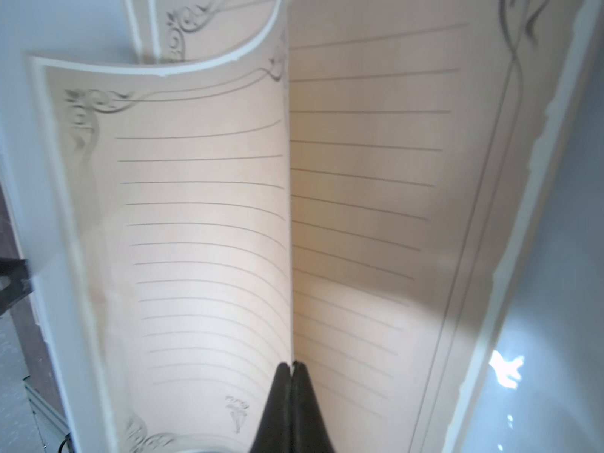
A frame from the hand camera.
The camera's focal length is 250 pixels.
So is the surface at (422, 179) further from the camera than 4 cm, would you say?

yes

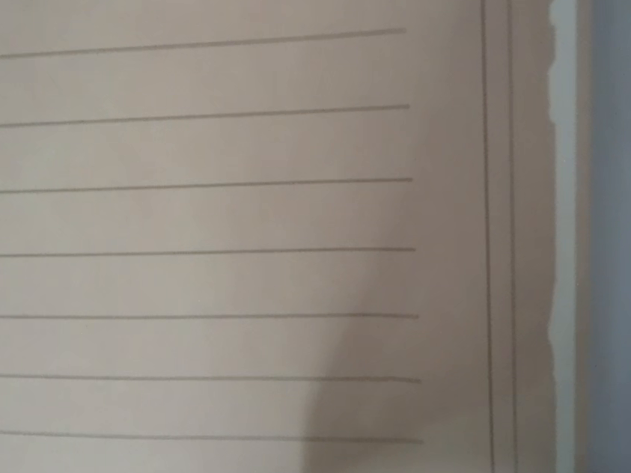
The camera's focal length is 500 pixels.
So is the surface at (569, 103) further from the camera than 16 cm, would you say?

no

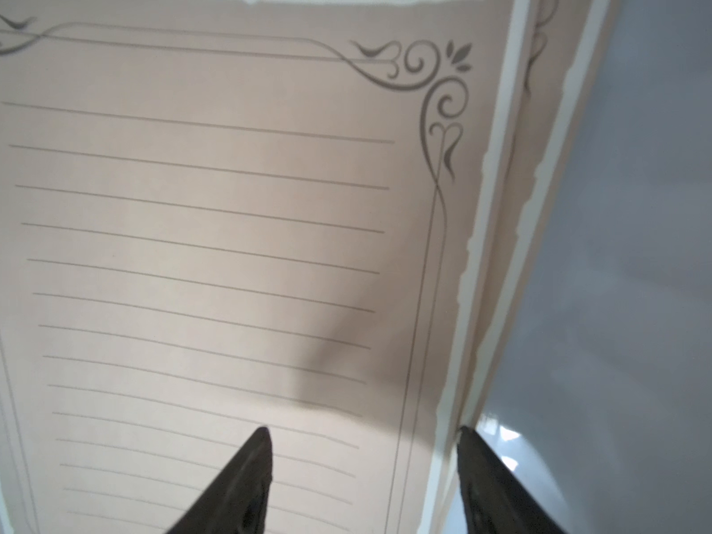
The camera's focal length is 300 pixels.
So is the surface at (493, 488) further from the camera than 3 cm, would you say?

yes

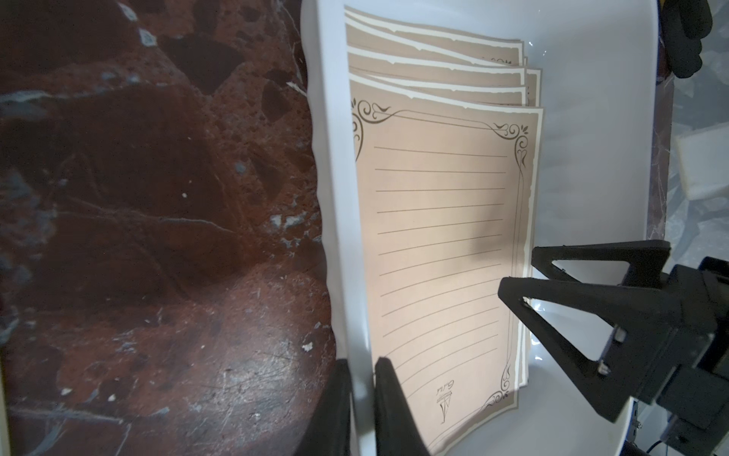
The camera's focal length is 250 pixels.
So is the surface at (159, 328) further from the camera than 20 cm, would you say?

no

